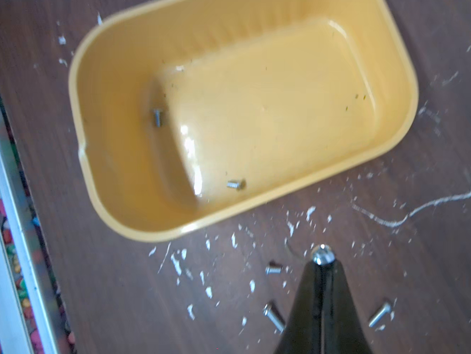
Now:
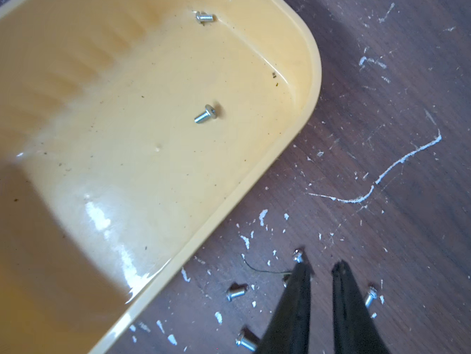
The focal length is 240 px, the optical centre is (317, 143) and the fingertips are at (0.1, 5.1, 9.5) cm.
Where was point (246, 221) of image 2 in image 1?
[295, 211]
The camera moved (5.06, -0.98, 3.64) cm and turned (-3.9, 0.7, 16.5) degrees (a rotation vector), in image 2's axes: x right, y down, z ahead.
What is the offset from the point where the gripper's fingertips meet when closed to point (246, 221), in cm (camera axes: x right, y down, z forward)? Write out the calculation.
Same point in image 1: (295, 211)
Lens distortion: small
Corrected for the turn = (295, 211) rotated by (3.9, -0.7, -16.5) degrees = (310, 198)
Parallax in x = 310 - 246 = 64 px
Pixels from centre = 310 - 317 = -7 px
Depth = (focal length × move right - pixels from centre × move ahead) / parallax = (240 × 5.06 - (-7) × 3.64) / 64 = (1214.4 - (-25.48)) / 64 = 1239.88 / 64 = 19.4 cm
Right of the camera ≈ -5.8 cm
Down from the camera ≈ 5.9 cm
Offset = (right, down, depth) - fingertips = (-5.8, 5.9, 19.4) - (0.1, 5.1, 9.5) = (-5.9, 0.8, 9.9) cm
Would the fingertips close on that exact spot? no
